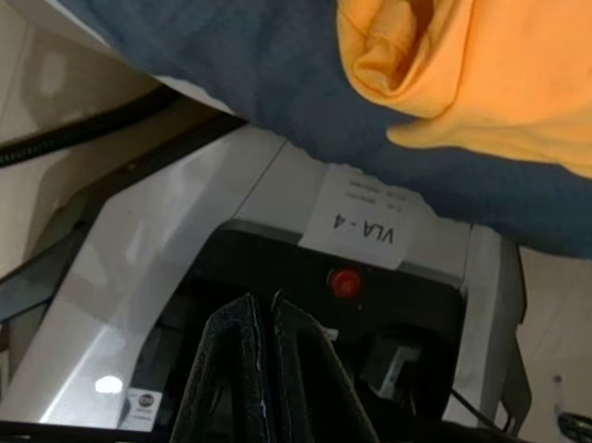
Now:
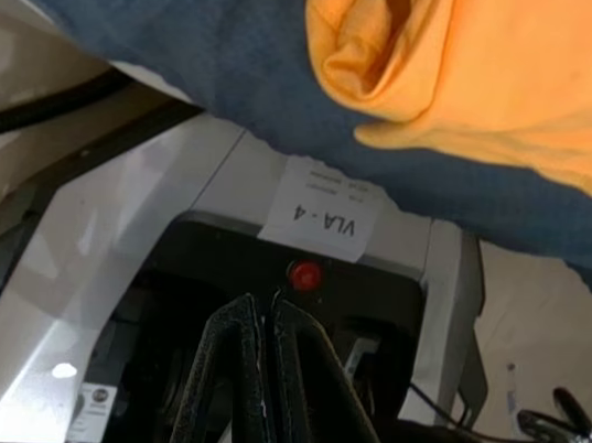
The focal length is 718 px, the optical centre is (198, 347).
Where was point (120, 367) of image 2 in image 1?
[165, 373]
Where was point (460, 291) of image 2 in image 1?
[500, 298]
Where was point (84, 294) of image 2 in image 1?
[131, 301]
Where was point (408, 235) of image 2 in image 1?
[448, 243]
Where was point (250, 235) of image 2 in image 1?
[291, 243]
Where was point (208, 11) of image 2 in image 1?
[249, 23]
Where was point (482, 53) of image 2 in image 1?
[501, 51]
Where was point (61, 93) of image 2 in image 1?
[109, 112]
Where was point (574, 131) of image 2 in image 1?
out of view
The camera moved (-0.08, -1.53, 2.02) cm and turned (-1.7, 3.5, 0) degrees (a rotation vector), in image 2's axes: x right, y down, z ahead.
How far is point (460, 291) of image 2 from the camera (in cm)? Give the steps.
Same point in image 1: (500, 298)
Lens distortion: small
Without the rotation = (500, 298) rotated by (1.7, -3.5, 0) degrees = (450, 278)
Parallax in y = 278 - 291 = -13 px
Pixels from centre = 278 - 347 = -69 px
Depth = (focal length * move down - pixels from centre * move ahead) / parallax = (718 * (-1.53) - (-69) * 2.02) / (-13) = (-1098.54 - (-139.38)) / (-13) = -959.16 / (-13) = 73.8 cm
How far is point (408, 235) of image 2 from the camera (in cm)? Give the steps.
Same point in image 1: (448, 243)
Lens distortion: small
Without the rotation = (448, 243) rotated by (1.7, -3.5, 0) degrees = (401, 223)
Parallax in y = 223 - 235 = -12 px
Pixels from centre = 223 - 347 = -124 px
Depth = (focal length * move down - pixels from centre * move ahead) / parallax = (718 * (-1.53) - (-124) * 2.02) / (-12) = (-1098.54 - (-250.48)) / (-12) = -848.06 / (-12) = 70.7 cm
